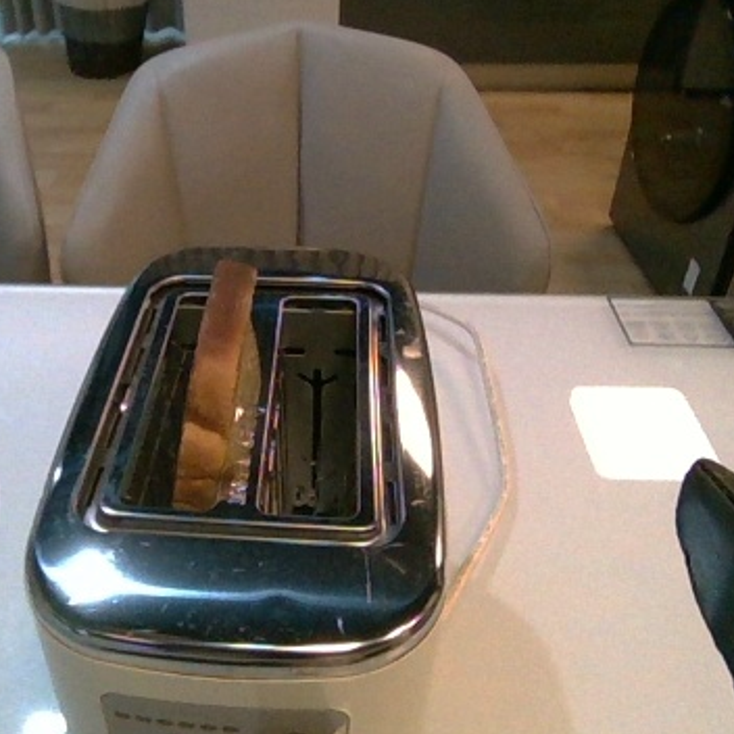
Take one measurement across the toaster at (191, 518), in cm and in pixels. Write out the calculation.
True size ≈ 15.1 cm
Opposite edges: (36, 518), (443, 518)
Size in the image = 443 − 36 = 407 px
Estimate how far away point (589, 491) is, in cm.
57.3
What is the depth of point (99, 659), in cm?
27.5
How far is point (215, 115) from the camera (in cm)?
90.6
